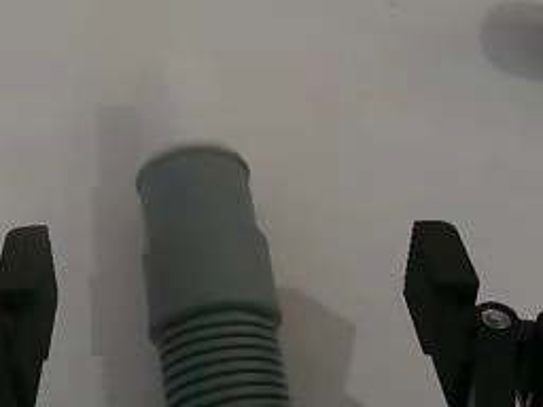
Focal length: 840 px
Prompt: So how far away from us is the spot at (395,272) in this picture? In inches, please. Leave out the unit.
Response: 7.3

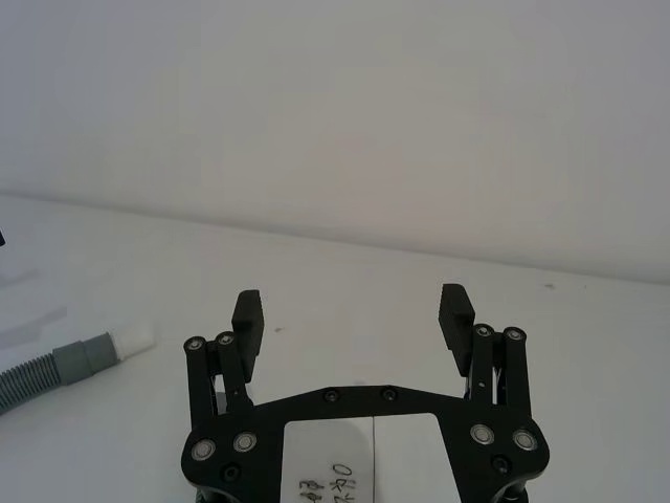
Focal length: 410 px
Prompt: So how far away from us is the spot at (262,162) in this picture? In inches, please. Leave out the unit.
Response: 17.6

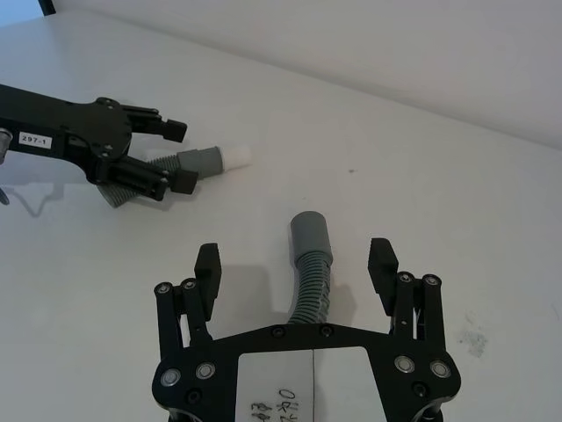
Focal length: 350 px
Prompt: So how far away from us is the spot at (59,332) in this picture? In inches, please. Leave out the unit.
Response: 8.5

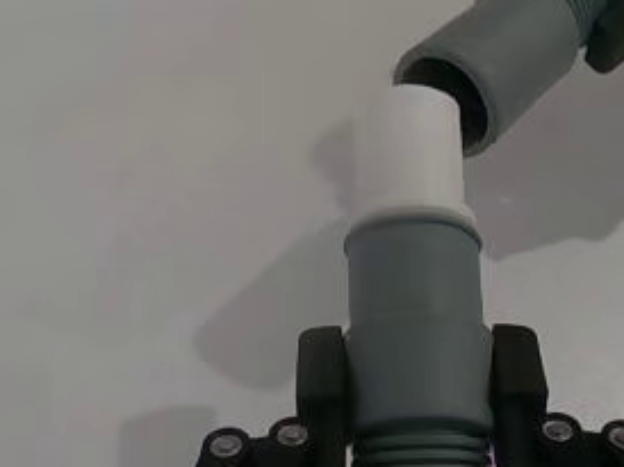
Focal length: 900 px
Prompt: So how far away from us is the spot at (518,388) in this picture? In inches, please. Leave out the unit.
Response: 5.9

